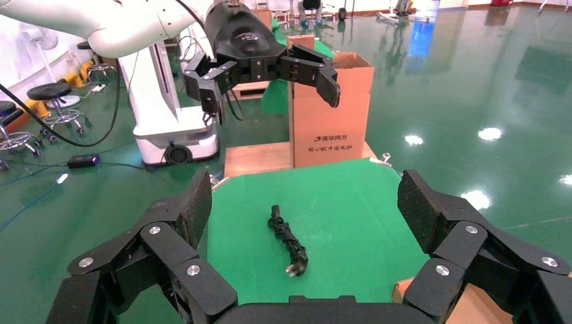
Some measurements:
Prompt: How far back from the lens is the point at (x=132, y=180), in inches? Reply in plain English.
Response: The point at (x=132, y=180) appears at a camera distance of 86.9 inches.

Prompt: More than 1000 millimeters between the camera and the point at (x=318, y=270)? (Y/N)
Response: N.

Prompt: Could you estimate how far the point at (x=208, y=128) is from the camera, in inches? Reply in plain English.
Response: The point at (x=208, y=128) appears at a camera distance of 91.1 inches.

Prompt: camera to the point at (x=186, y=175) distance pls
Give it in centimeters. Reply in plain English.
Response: Measured from the camera, the point at (x=186, y=175) is 224.2 centimeters away.

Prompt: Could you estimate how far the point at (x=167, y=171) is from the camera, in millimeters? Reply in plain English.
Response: Seen from the camera, the point at (x=167, y=171) lies at a depth of 2294 millimeters.

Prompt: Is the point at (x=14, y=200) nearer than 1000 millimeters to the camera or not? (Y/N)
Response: N.

